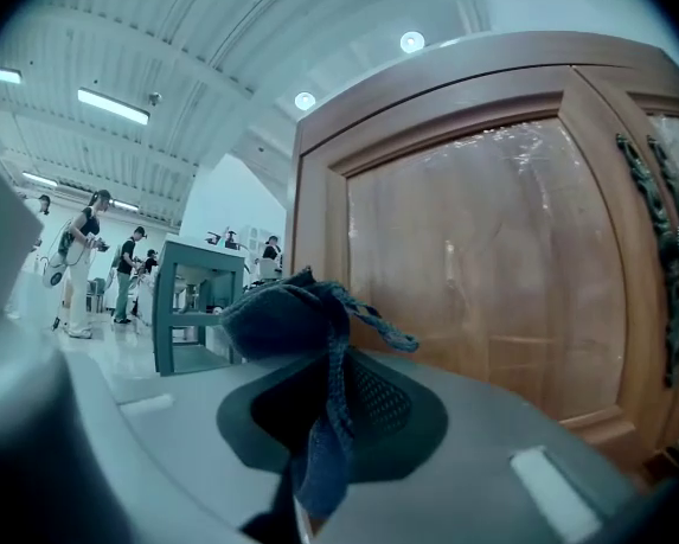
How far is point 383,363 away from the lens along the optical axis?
82 mm

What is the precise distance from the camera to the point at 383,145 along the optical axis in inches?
4.82

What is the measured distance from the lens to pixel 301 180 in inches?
6.73

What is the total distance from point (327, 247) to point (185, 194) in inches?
192.71

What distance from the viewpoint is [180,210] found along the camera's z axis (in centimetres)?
356.4

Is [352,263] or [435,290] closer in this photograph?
[435,290]

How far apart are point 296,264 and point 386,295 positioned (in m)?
0.083

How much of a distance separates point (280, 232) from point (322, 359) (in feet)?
16.142

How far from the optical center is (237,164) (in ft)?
12.153

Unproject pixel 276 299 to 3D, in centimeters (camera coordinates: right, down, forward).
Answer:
(-3.3, 1.5, 9.2)

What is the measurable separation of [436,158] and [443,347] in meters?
0.125

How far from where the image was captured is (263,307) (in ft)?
0.301

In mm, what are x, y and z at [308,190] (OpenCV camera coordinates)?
(-30, -79, 163)

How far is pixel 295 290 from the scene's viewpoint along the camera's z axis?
9.4 centimetres

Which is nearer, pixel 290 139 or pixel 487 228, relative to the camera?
pixel 487 228

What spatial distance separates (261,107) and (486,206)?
2597mm

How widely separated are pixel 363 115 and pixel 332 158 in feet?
0.172

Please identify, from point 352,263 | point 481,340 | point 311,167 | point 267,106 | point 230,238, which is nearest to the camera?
point 481,340

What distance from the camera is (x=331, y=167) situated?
151mm

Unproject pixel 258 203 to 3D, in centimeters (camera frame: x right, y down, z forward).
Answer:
(-207.2, -175.0, 418.5)

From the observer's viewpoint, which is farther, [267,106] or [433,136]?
[267,106]

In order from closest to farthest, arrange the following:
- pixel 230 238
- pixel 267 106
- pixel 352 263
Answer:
pixel 352 263, pixel 230 238, pixel 267 106

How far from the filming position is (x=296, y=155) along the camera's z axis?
0.181 meters
